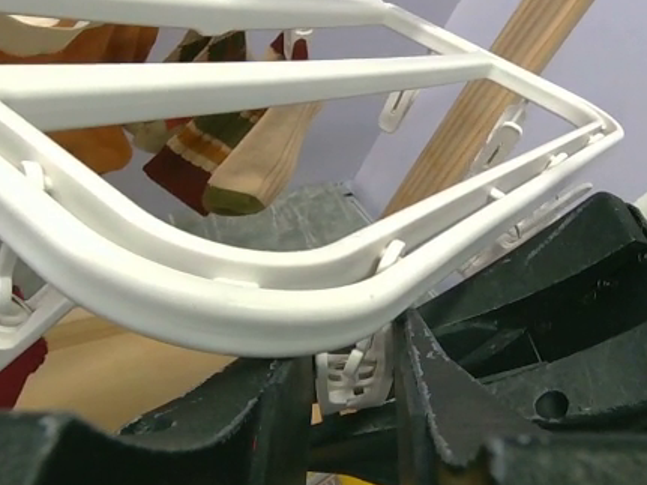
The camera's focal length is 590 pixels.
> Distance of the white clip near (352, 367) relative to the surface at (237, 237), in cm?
About 72.3 centimetres.
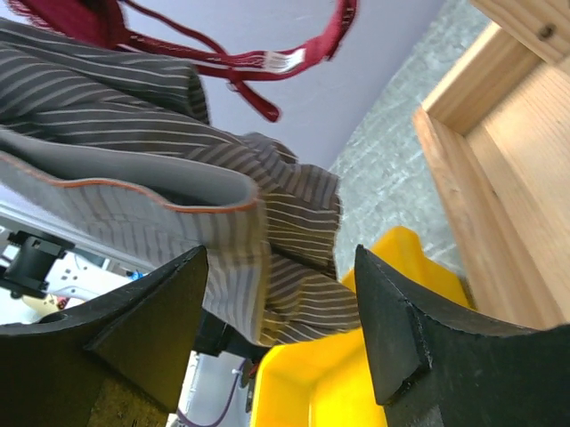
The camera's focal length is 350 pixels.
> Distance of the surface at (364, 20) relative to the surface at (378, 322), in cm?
About 55.0 centimetres.
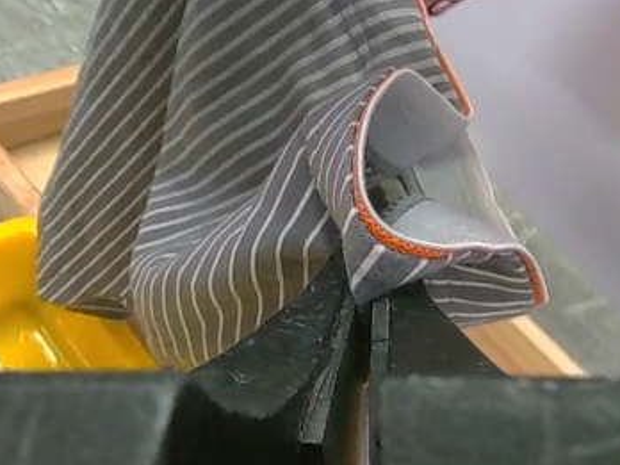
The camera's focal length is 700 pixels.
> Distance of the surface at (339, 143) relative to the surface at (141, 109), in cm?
About 9.4 centimetres.
